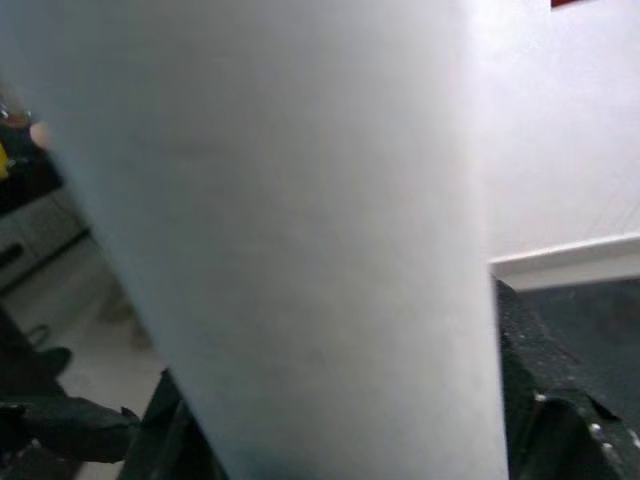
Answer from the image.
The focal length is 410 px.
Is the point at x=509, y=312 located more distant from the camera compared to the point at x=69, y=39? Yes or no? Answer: Yes
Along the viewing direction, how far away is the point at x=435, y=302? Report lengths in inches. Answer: 2.0 inches or so.
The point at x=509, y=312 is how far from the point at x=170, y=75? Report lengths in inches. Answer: Straight line: 2.3 inches.
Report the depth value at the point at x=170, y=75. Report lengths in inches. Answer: Depth: 1.6 inches.
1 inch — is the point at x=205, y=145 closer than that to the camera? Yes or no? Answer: No
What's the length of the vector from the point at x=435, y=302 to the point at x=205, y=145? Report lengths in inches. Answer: Best guess: 1.3 inches.
